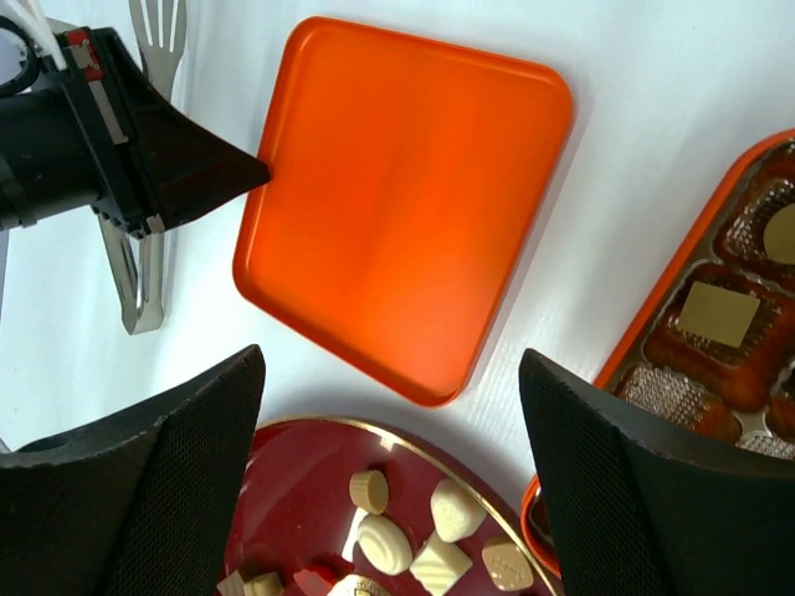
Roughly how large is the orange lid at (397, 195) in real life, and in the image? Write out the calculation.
True span ≈ 18.7 cm
Edge pixels: (352, 363), (439, 43)
Apparent span = √((439 - 352)² + (363 - 43)²) = 332 px
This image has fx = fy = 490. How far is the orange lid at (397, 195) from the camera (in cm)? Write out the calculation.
Depth = focal length · true span / apparent span = 490 · 18.7 / 332 = 27.6 cm
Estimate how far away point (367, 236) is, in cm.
29.2
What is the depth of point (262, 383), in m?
0.14
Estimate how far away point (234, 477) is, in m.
0.12
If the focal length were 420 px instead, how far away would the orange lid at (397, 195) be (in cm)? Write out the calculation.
Depth = focal length · true span / apparent span = 420 · 18.7 / 332 = 23.7 cm
